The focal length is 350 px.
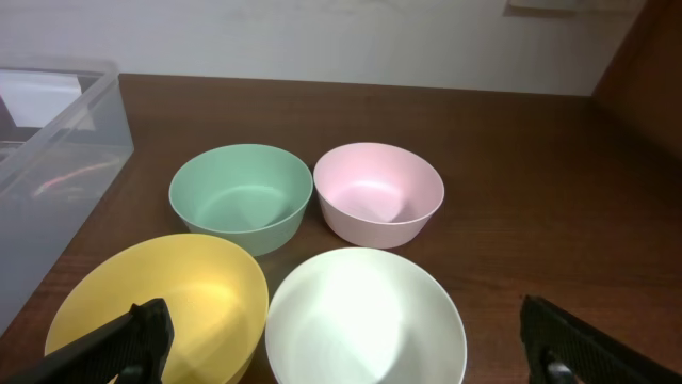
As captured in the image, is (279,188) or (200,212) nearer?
(200,212)

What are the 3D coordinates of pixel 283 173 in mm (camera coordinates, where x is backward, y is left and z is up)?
(-346, 54, 17)

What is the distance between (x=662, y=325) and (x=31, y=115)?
0.627 meters

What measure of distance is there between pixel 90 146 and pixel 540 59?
0.674 meters

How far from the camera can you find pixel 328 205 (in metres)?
0.293

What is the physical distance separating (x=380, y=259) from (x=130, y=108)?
42.6 centimetres

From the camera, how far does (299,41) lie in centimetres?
55.5

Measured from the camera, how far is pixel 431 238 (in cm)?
33.1

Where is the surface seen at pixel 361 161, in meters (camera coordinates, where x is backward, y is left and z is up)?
(-0.370, -0.025, 0.031)

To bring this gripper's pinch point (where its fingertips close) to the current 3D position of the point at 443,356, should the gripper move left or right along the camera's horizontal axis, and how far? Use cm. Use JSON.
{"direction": "right", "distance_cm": 6.5}

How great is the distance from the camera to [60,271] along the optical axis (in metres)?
0.271

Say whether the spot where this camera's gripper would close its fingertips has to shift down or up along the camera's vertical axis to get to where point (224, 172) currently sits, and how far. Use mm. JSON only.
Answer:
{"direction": "up", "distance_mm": 53}

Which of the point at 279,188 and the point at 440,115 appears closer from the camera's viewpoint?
the point at 279,188

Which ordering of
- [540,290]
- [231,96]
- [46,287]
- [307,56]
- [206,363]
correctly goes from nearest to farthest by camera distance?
[206,363] → [46,287] → [540,290] → [231,96] → [307,56]

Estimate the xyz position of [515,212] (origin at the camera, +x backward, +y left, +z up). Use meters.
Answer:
(-0.371, -0.191, -0.024)

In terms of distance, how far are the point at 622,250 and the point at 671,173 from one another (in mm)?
223

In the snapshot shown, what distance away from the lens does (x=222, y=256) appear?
0.245m

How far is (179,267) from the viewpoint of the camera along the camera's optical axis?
24.9 cm

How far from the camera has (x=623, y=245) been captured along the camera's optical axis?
34.4 centimetres

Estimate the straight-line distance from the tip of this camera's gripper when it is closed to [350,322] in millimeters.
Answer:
171

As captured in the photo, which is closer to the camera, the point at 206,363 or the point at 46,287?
the point at 206,363

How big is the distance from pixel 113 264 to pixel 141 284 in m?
0.024

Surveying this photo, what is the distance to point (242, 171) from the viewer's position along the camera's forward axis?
35.3 cm

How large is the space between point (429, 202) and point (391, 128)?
194mm

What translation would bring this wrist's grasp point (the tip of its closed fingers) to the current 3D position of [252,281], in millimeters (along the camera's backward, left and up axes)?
(-140, 58, -27)

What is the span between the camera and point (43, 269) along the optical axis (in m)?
0.264

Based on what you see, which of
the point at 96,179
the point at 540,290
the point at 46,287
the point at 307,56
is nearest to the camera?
the point at 46,287
